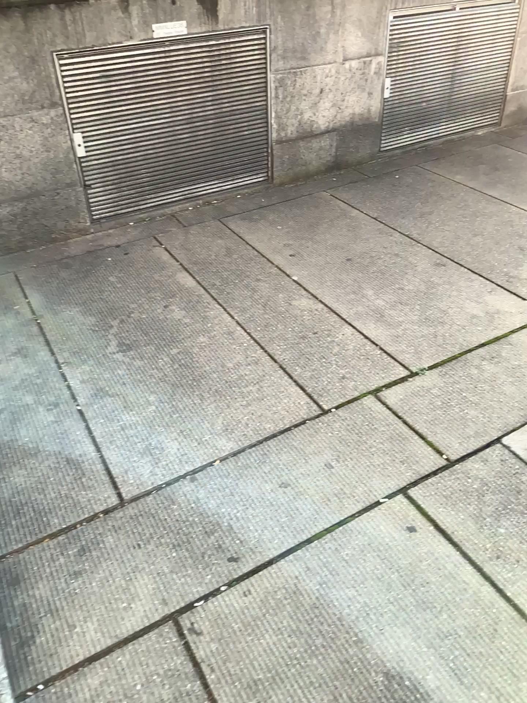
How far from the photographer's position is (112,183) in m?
3.25

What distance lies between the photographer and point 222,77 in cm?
327

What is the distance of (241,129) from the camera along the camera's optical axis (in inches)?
138

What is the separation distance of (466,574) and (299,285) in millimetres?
1534

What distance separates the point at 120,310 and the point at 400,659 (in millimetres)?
1820

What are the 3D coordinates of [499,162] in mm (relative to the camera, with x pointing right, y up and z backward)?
(1608, 1232, -3947)

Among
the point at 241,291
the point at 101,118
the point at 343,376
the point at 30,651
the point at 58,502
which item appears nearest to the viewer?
the point at 30,651

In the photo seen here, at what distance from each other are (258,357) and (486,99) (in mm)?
3366

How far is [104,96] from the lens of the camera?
9.80ft

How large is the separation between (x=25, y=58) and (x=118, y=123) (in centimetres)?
53

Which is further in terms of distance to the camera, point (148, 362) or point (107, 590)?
point (148, 362)

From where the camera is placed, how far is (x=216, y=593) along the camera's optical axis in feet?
5.00

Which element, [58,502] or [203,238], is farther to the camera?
[203,238]

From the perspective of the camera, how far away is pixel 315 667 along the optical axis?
1365mm

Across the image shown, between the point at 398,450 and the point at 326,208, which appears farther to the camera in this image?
the point at 326,208

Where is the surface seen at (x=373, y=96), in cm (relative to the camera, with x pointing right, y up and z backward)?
(73, 163, -384)

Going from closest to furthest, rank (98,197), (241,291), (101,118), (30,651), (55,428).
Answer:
(30,651), (55,428), (241,291), (101,118), (98,197)

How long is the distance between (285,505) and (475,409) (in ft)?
2.53

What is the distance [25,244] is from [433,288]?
2.14 m

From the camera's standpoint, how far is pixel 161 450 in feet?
6.31

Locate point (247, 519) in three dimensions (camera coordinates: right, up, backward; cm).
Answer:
(-4, -51, -170)

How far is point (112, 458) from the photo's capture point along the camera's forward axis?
190 centimetres

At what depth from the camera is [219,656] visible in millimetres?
1396
